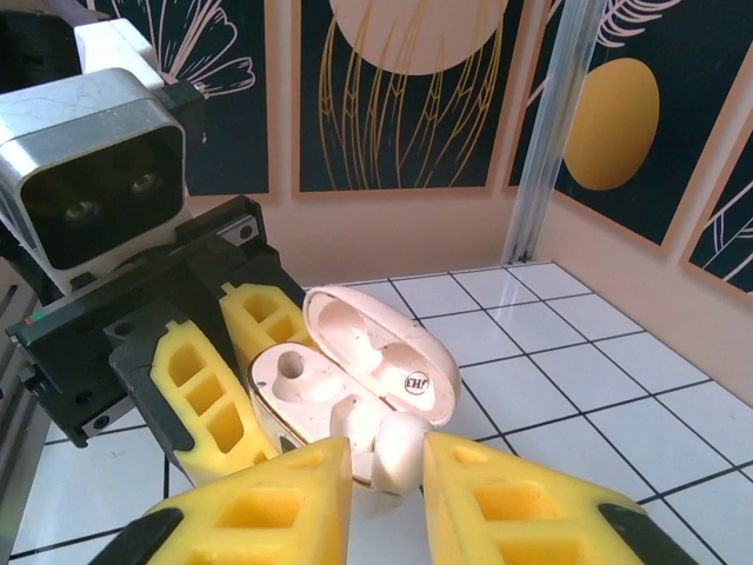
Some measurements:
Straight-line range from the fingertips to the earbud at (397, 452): 9 mm.
